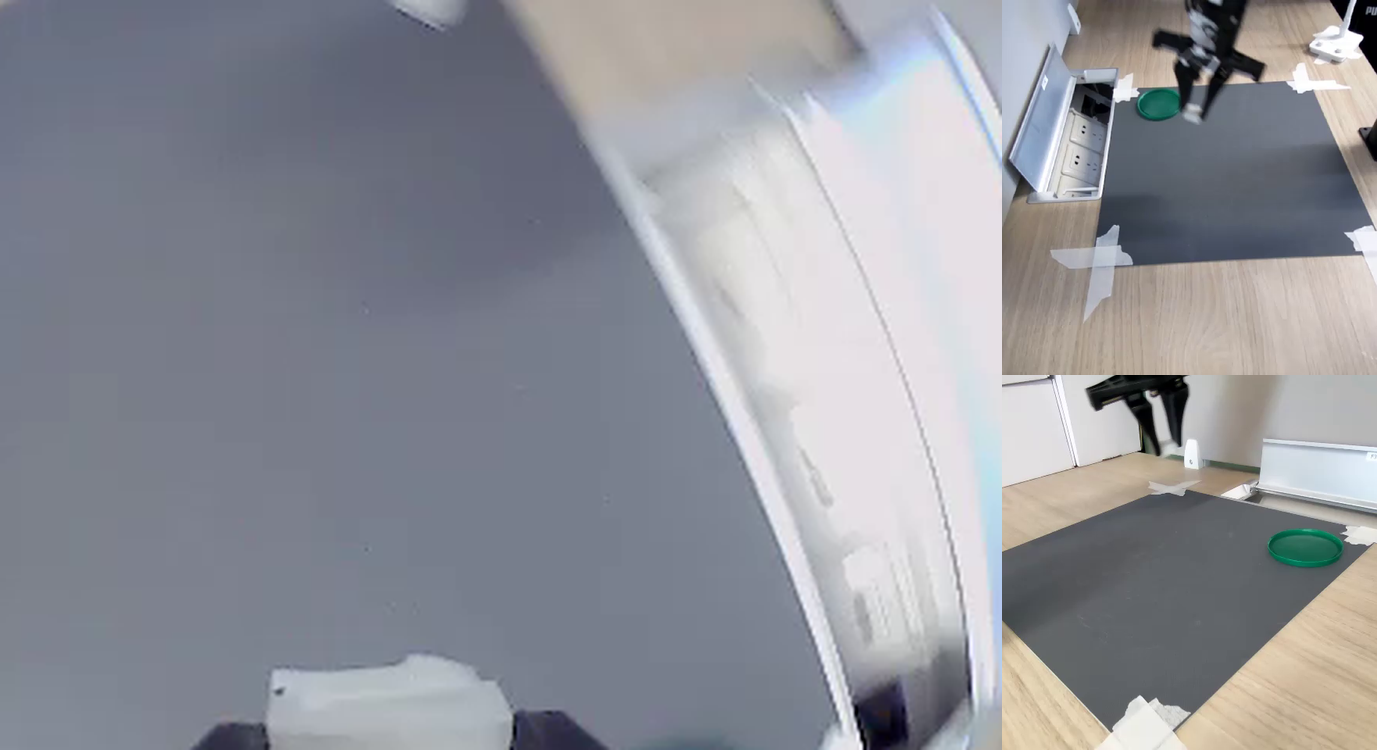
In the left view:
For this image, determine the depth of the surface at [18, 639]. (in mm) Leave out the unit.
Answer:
172
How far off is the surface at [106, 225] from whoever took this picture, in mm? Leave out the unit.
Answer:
193
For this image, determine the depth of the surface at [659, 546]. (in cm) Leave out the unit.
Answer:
22.9
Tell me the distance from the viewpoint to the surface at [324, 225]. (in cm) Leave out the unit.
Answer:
21.1
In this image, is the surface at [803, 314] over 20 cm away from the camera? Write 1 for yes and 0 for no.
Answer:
1
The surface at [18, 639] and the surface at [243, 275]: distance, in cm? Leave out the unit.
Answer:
11.5
